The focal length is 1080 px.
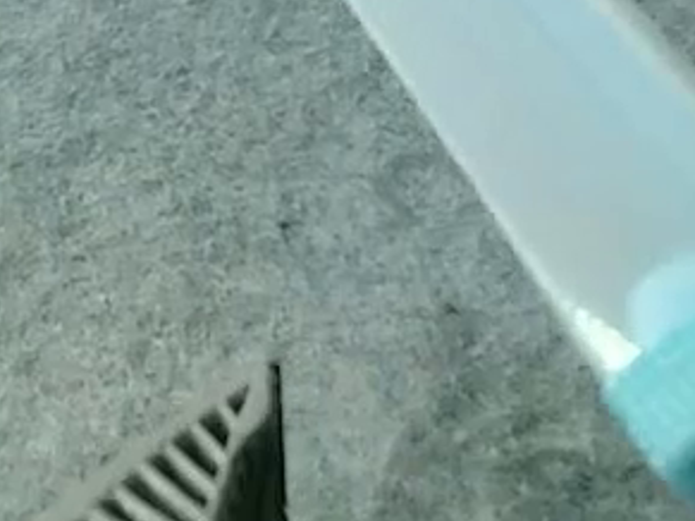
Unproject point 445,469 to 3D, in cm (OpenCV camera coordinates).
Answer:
(1.9, 4.0, 20.7)

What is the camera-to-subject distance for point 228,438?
11.2 centimetres

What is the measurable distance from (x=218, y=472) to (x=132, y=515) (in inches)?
0.41

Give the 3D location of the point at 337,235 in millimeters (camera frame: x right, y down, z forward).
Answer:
(-2, -6, 240)

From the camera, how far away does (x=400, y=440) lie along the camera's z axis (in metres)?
0.212

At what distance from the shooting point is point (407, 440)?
8.34 inches

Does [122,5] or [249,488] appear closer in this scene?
[249,488]

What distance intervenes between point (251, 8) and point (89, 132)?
5.3cm

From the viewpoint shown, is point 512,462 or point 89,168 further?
point 89,168

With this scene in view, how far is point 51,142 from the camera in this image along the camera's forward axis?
279 millimetres

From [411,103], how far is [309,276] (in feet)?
0.160

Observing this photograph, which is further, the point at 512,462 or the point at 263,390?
the point at 512,462

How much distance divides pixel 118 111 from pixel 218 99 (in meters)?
0.028

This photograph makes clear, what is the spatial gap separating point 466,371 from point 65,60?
14.7 centimetres

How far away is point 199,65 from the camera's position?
0.278m

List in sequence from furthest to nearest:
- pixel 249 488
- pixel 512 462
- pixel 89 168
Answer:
pixel 89 168
pixel 512 462
pixel 249 488

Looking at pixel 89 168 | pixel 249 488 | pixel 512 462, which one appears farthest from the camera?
pixel 89 168

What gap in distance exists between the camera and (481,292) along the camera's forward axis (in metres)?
0.223

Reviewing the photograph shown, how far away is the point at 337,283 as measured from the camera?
234mm

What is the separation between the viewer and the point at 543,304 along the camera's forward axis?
21.7 cm

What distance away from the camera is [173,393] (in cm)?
23.3

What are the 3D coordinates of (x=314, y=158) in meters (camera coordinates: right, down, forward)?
(-0.008, -0.024, 0.253)

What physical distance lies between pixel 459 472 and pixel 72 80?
15.3cm
